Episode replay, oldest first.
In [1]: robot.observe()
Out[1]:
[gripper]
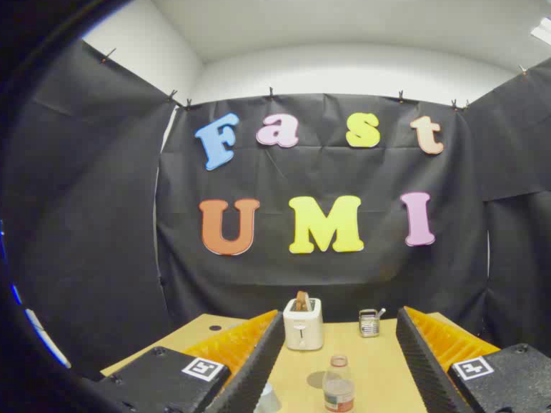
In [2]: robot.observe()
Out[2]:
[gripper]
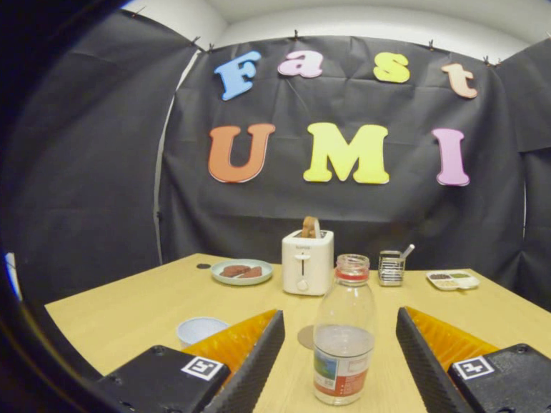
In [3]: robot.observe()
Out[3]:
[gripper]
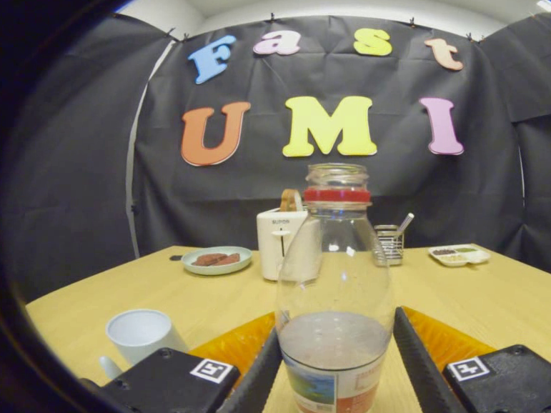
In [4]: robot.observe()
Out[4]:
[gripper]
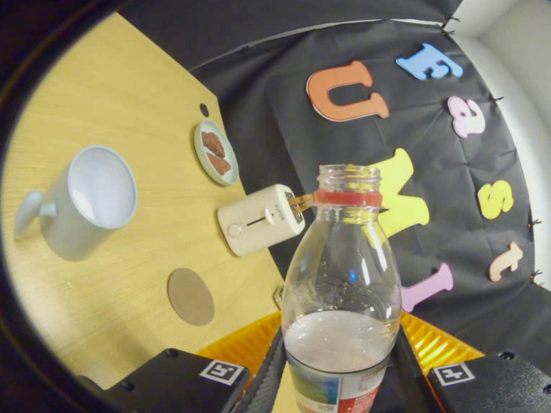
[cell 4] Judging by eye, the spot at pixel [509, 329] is 0.54 metres from the camera.
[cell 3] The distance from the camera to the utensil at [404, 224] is 0.47 metres.
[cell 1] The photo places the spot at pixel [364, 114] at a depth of 1.20 metres.
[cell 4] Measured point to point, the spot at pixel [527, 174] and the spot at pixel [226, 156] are 1.62 metres apart.
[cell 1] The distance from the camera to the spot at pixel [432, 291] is 0.87 metres.
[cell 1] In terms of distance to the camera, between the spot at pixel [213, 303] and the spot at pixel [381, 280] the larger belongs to the spot at pixel [213, 303].
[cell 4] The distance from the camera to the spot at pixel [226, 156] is 0.70 metres.
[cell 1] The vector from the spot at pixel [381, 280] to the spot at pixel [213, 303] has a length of 0.85 metres.
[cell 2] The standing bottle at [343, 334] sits 0.16 metres from the camera.
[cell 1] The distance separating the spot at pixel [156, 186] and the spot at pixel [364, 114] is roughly 1.30 metres.
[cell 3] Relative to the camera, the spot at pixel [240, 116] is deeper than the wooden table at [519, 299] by 0.70 metres.
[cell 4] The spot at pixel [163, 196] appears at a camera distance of 0.36 metres.
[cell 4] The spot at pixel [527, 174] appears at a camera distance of 0.77 metres.
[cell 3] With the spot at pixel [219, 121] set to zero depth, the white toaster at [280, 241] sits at -0.46 metres.
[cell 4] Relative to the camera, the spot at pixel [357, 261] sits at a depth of 0.09 metres.
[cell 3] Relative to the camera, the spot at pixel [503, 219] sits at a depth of 0.61 metres.
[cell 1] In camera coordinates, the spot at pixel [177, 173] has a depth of 1.29 metres.
